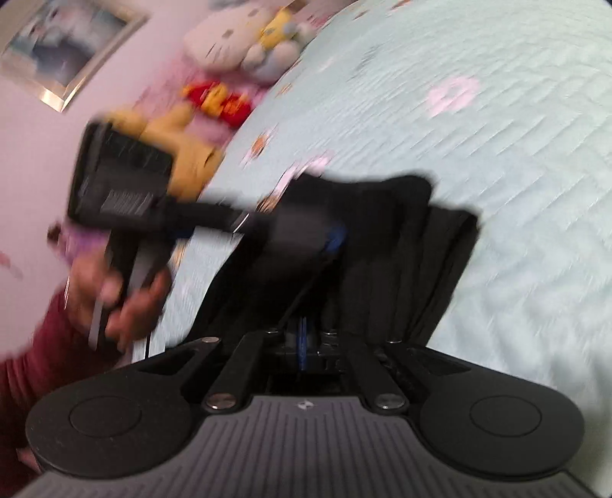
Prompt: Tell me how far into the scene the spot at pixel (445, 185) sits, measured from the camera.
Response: 16.9 cm

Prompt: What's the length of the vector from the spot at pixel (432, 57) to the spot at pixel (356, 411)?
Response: 35.2 cm

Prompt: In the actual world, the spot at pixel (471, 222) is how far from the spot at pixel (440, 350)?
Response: 6.5 cm

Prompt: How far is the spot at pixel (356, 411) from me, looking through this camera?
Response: 5.3 cm

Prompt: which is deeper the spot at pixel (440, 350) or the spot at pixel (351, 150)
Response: the spot at pixel (351, 150)

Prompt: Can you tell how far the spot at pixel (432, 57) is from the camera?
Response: 25.3 cm

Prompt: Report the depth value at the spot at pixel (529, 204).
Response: 11.5 cm

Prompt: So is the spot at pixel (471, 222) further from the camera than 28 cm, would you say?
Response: no

